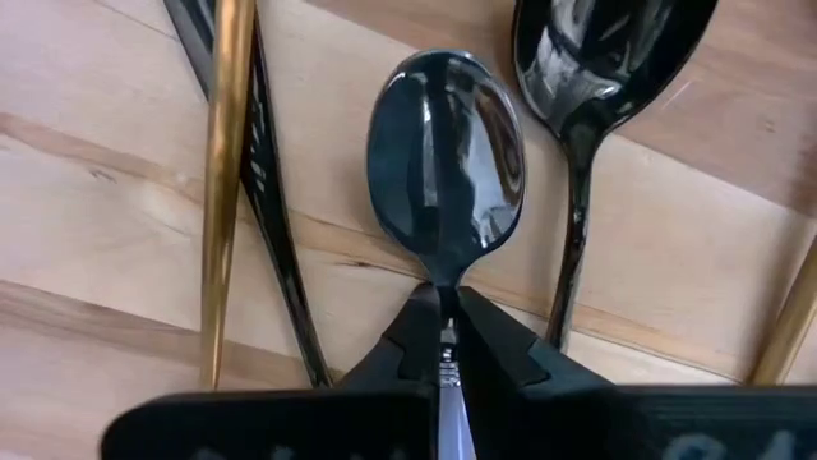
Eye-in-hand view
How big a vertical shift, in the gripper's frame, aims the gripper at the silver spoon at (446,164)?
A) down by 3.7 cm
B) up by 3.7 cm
B) up by 3.7 cm
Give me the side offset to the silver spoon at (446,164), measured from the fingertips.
left by 0.4 cm
